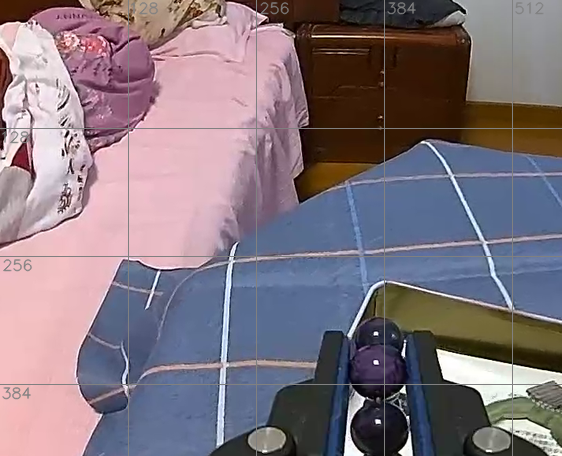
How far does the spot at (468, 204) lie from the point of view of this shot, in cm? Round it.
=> 37 centimeters
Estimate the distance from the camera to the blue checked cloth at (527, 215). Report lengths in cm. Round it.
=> 36 centimeters
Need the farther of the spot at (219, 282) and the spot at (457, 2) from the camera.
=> the spot at (457, 2)
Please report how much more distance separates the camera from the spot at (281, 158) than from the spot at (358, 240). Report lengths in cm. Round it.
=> 71 centimeters
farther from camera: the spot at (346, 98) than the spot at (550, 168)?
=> yes
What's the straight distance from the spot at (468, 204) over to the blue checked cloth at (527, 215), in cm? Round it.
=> 5 centimeters
